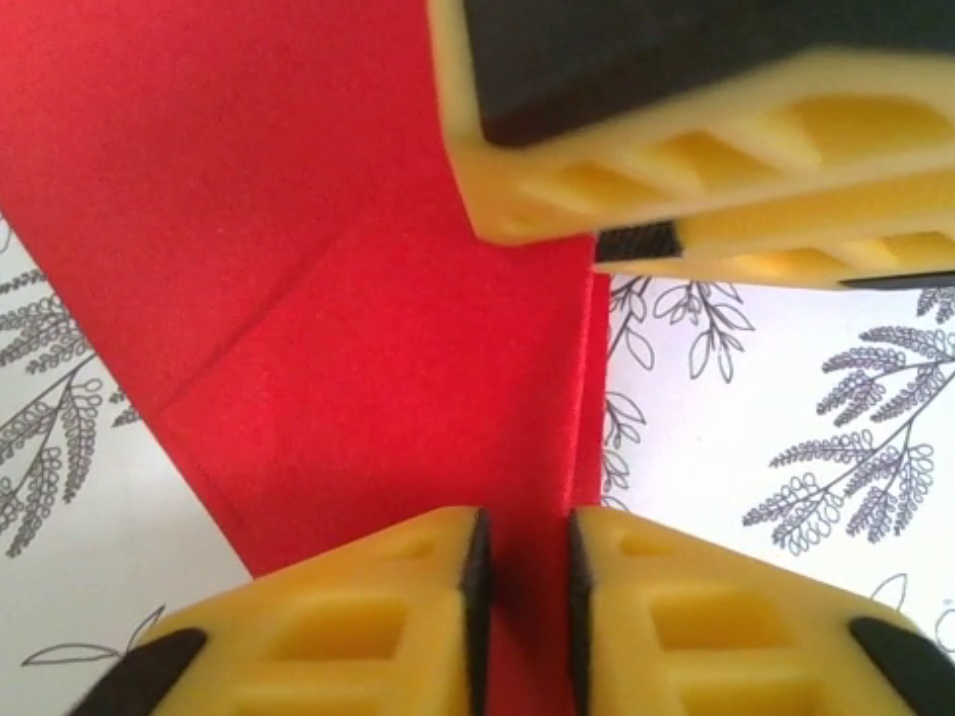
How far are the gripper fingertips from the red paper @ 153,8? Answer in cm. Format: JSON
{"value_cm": 10.8}
